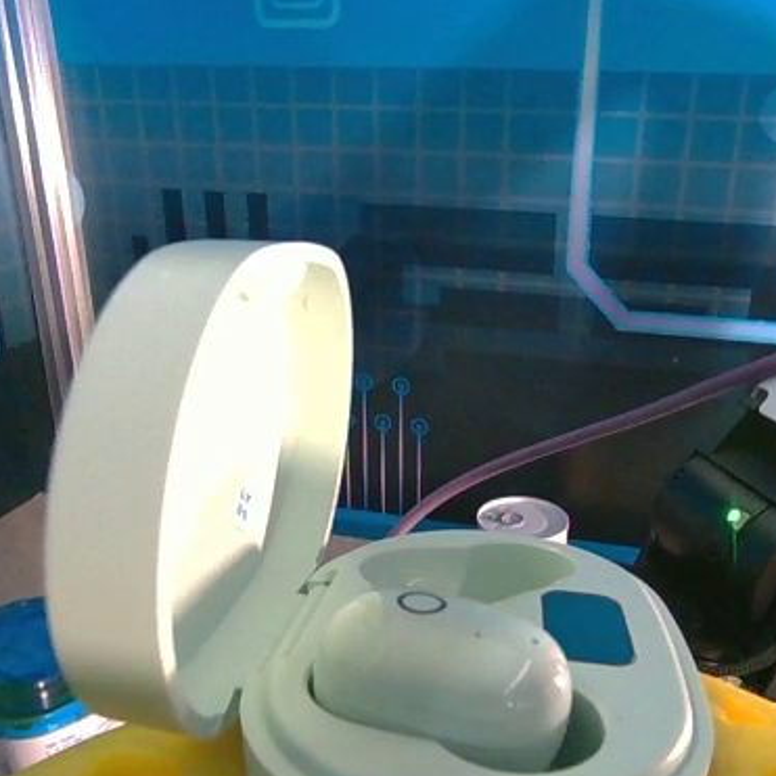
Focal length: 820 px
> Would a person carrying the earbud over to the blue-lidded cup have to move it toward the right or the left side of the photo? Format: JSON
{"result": "left"}
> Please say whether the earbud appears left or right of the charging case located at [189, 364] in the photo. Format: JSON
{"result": "right"}
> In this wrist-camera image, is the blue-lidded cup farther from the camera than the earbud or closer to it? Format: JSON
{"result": "farther"}
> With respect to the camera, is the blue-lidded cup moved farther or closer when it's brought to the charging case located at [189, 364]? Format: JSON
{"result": "closer"}
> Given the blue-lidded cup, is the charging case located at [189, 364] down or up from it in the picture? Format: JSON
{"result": "up"}
